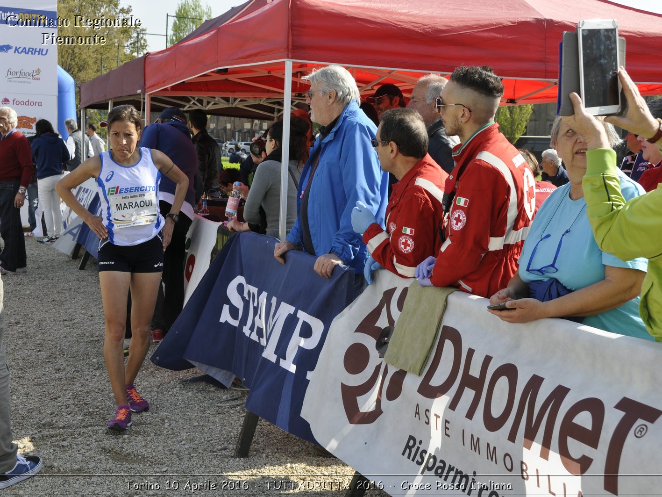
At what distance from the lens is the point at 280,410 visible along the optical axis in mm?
3455

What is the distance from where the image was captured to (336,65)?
432 cm

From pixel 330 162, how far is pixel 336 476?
173cm

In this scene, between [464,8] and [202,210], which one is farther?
[202,210]

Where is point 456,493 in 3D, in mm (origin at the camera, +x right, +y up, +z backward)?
(466, -913, -2380)

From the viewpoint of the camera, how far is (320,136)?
3.79 metres

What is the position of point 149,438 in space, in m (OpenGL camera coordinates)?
(-1.12, -1.17, -3.90)

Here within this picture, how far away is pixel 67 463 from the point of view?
11.6 ft

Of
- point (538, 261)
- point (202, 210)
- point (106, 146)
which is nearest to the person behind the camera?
point (538, 261)

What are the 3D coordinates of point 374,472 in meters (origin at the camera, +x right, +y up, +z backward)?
(0.19, -0.97, -2.77)

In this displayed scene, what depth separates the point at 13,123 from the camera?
358 inches

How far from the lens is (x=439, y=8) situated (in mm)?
4667

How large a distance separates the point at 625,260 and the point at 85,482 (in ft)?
9.31

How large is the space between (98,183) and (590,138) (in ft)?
10.7

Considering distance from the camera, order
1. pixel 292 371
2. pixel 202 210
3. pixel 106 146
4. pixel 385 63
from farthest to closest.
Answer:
1. pixel 106 146
2. pixel 202 210
3. pixel 385 63
4. pixel 292 371

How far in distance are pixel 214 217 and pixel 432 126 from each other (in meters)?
3.31

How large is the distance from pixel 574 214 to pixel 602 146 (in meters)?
0.52

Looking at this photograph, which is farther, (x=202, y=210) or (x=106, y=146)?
(x=106, y=146)

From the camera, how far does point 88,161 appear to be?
4.21 metres

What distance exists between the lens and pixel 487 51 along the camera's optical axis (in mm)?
4529

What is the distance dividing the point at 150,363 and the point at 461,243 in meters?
3.64

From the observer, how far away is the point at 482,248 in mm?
2597
